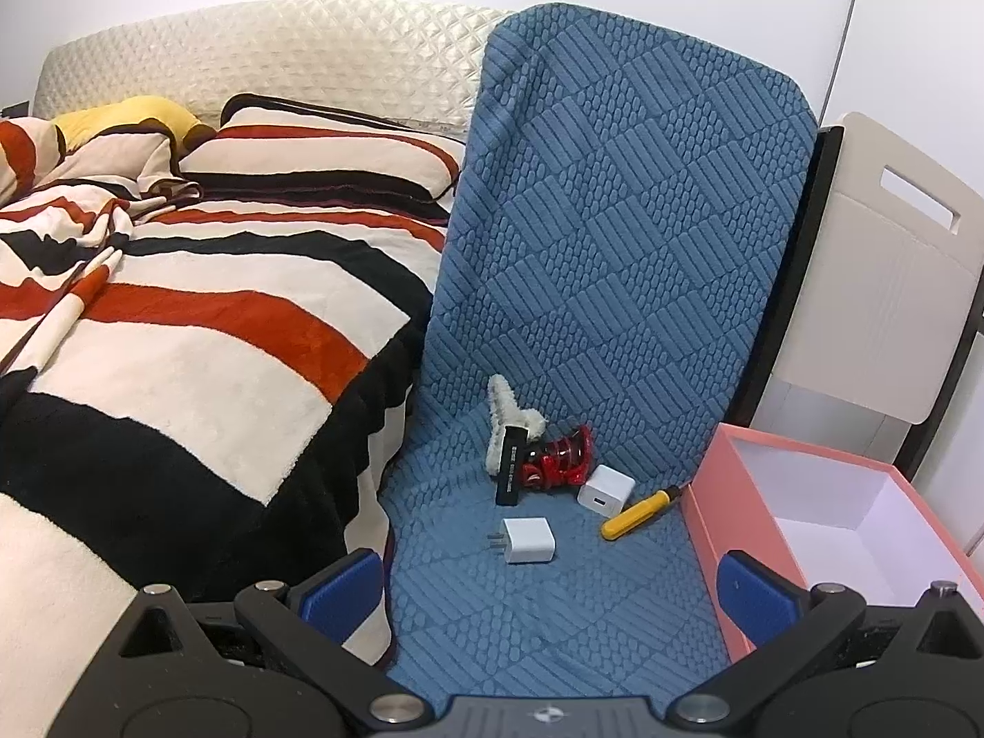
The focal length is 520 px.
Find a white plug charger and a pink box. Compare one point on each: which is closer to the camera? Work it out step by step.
White plug charger: pixel (526, 541), depth: about 47.5 cm
Pink box: pixel (819, 513), depth: about 64.9 cm
Depths: 47.5 < 64.9
Closer to the camera: white plug charger
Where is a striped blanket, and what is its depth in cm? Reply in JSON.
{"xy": [208, 369], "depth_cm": 31.1}
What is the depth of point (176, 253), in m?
0.50
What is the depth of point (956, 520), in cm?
61.1
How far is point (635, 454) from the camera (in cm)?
62.1
